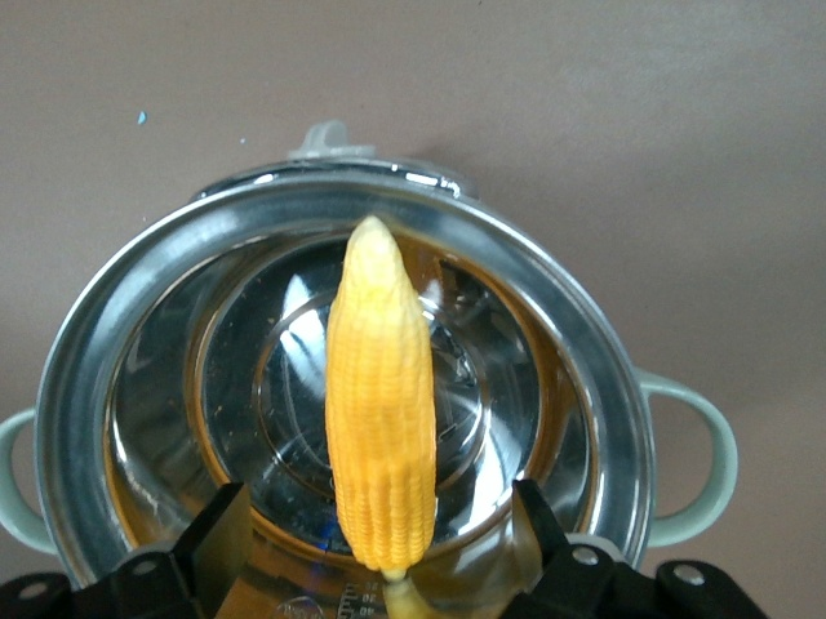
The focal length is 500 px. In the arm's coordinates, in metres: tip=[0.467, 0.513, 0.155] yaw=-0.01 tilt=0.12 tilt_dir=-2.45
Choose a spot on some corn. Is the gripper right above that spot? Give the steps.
Corn: at (378, 413)
Spot straight below the gripper: (391, 461)
Error right in the picture ≈ -0.004 m
Error up in the picture ≈ 0.021 m
Picture right, in the arm's axes = (cos(yaw), sin(yaw)) = (cos(-0.01), sin(-0.01)) = (1.000, -0.010)
Picture up, in the arm's axes = (-sin(yaw), cos(yaw)) = (0.010, 1.000)
Move = error right · picture right + error up · picture up = -0.004 · (1.000, -0.010) + 0.021 · (0.010, 1.000) = (-0.004, 0.021) m
Goal = tip + move = (0.467, 0.513) + (-0.004, 0.021) = (0.463, 0.534) m
Length of the move = √((-0.004)² + 0.021²) = 0.021 m
Lined up (within 0.02 m)? 0.021 ≥ 0.02, so no
